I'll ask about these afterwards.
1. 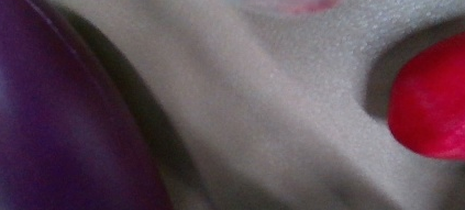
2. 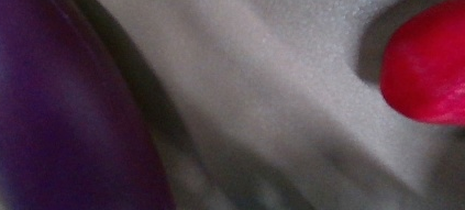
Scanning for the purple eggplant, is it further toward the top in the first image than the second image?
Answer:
no
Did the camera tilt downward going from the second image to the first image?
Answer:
no
